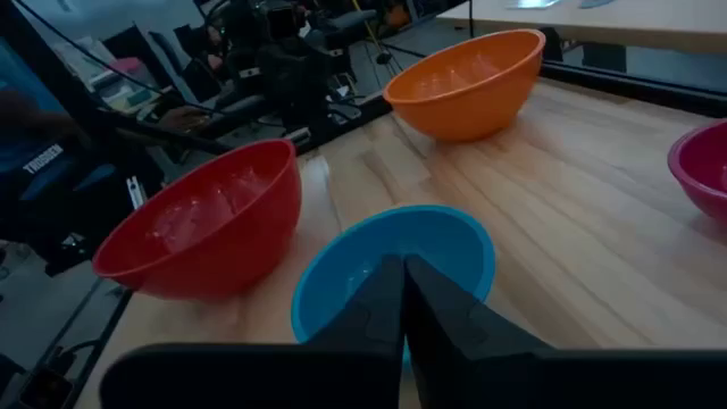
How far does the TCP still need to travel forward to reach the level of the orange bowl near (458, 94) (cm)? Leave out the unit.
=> 35.6
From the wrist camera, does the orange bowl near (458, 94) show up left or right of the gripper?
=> right
